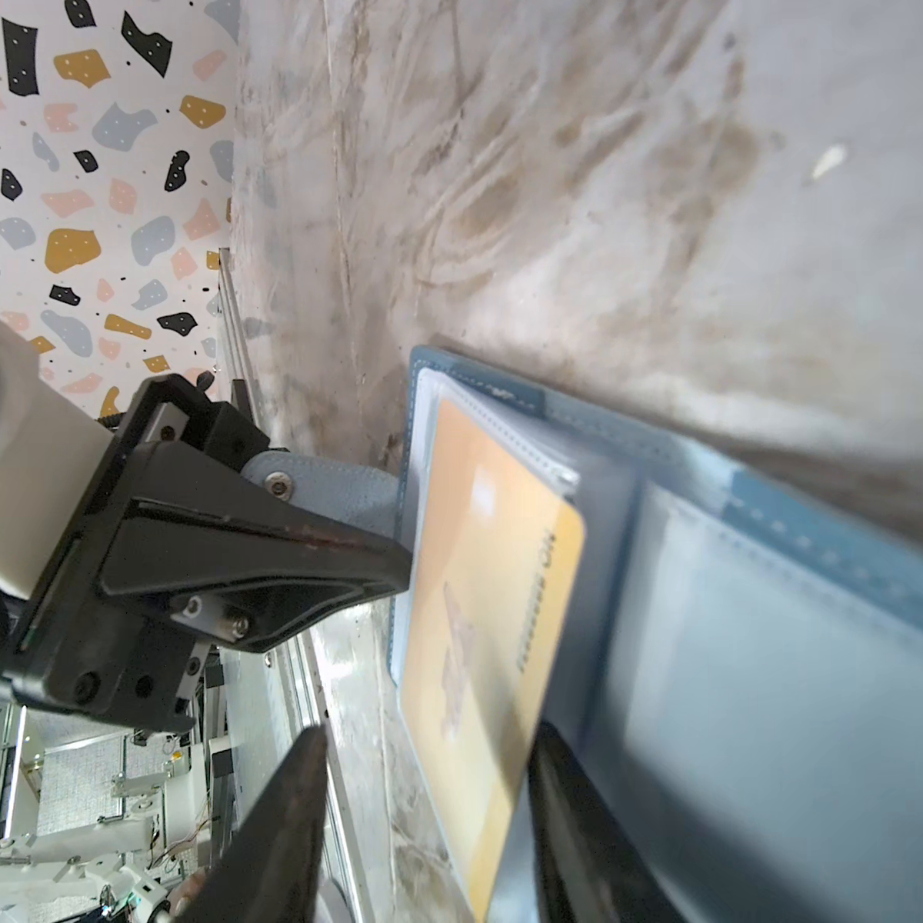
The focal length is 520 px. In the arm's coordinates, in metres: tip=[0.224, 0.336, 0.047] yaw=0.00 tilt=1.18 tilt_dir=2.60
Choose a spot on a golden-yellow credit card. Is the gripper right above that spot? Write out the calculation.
Golden-yellow credit card: at (501, 536)
Where the gripper would land: (481, 735)
Offset right in the image ≈ 0.008 m
Offset up in the image ≈ 0.037 m
Image right, in the arm's axes = (cos(yaw), sin(yaw)) = (cos(0.00), sin(0.00)) = (1.000, 0.000)
Image up, in the arm's axes = (-sin(yaw), cos(yaw)) = (0.000, 1.000)
Move = offset right × image right + offset up × image up = 0.008 × (1.000, 0.000) + 0.037 × (0.000, 1.000) = (0.008, 0.037) m
Goal = tip + move = (0.224, 0.336) + (0.008, 0.037) = (0.232, 0.373) m
Length of the move = √(0.008² + 0.037²) = 0.038 m
Lined up (within 0.02 m)? 0.038 ≥ 0.02, so no
